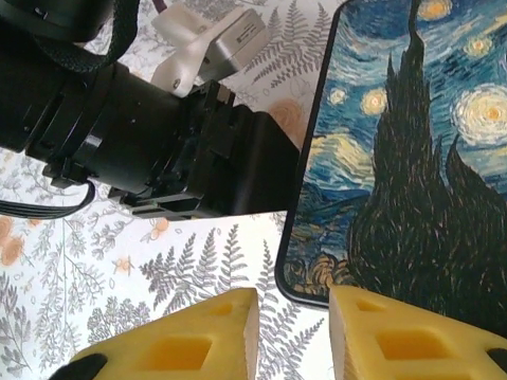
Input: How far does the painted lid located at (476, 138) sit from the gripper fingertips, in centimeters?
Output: 11.9 centimeters.
